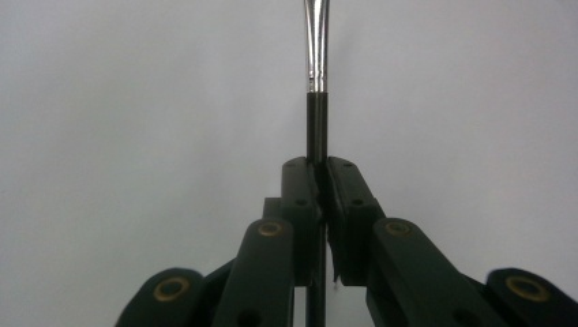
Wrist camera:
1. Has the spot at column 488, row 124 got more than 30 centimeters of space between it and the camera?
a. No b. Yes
a
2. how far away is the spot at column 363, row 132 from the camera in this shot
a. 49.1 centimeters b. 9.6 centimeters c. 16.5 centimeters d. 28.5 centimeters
c
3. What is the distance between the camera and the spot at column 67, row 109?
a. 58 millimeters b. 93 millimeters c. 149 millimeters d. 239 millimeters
c
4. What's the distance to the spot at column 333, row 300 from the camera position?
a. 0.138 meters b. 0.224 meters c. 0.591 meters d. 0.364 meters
a
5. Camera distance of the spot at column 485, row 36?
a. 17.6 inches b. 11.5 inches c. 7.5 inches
c
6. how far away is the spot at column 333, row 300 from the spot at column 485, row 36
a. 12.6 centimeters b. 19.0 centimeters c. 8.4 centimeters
b
